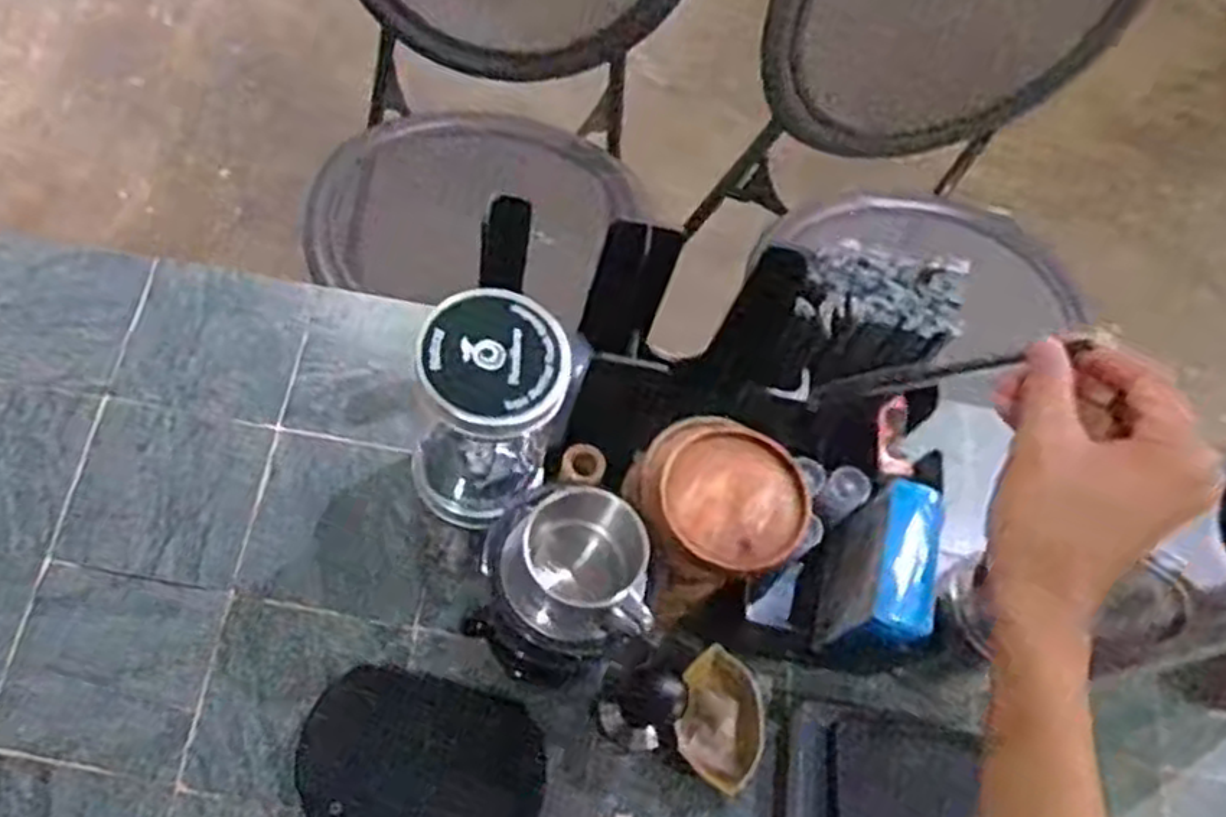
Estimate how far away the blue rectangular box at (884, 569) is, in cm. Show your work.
Opposite edges: (892, 479), (891, 656)
Actual span ≈ 13.3 cm
Span in pixels = √((892 − 891)² + (656 − 479)²) = 177 px
Focal length ≈ 930 px
Depth = focal length × actual span ÷ span in pixels = 930 × 13.3 ÷ 177 = 69.9 cm
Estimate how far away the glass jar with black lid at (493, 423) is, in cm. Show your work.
Opposite edges: (486, 287), (482, 529)
Actual span ≈ 15.5 cm
Span in pixels = √((486 − 482)² + (529 − 287)²) = 242 px
Depth = focal length × actual span ÷ span in pixels = 930 × 15.5 ÷ 242 = 59.6 cm
